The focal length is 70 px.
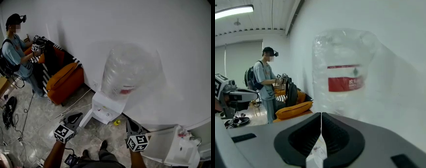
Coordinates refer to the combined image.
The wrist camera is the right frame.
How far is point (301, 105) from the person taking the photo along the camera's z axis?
100.8 cm

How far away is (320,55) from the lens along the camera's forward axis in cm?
27.4

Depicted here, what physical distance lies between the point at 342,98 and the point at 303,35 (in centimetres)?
142.6

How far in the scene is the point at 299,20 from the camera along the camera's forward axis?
4.292ft

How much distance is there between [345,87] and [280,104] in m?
1.736

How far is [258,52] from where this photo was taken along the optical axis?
2.098 metres

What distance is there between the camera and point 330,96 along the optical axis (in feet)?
0.932

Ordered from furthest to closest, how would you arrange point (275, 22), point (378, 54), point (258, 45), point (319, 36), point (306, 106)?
point (258, 45), point (275, 22), point (306, 106), point (378, 54), point (319, 36)

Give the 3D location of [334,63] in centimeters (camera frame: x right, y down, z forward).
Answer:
(4.7, -7.0, 25.0)

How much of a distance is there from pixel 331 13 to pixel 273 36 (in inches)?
107.33

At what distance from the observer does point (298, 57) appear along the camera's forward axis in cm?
160.6

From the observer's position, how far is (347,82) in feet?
0.830

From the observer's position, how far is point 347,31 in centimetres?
22.5

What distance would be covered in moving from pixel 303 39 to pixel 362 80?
1342 mm

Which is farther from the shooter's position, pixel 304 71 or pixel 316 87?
pixel 304 71

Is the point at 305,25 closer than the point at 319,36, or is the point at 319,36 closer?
the point at 319,36

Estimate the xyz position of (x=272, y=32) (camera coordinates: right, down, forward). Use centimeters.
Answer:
(-179.4, -184.9, 207.7)
